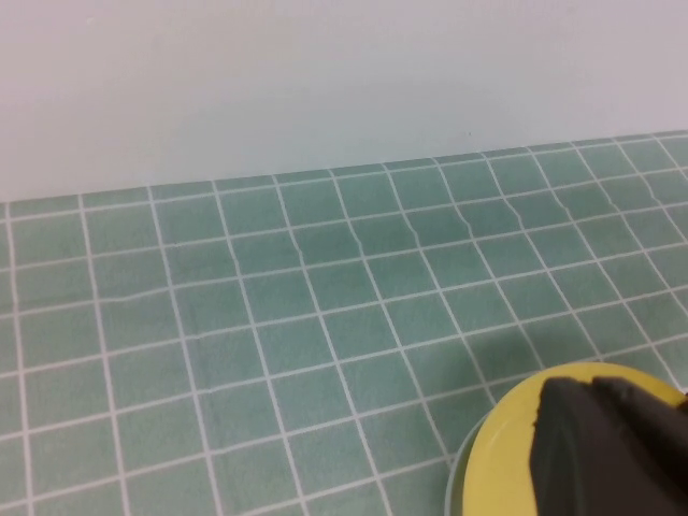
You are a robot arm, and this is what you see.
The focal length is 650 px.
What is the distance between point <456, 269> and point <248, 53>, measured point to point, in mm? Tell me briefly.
The 3D distance between point <456, 269> and point <248, 53> comes to 239mm.
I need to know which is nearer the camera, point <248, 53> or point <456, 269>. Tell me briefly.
Of point <248, 53> and point <456, 269>, the camera is closer to point <248, 53>.
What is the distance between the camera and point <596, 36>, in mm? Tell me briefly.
Relative to the camera, point <596, 36> sits at a depth of 532mm.
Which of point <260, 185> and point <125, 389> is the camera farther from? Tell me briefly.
Of the two, point <260, 185> and point <125, 389>, the farther is point <260, 185>.
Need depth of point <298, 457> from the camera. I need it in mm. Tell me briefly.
Relative to the camera, point <298, 457> sits at a depth of 436mm.
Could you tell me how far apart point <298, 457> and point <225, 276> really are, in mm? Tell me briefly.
A straight line from point <298, 457> to point <225, 276> would be 159mm long.
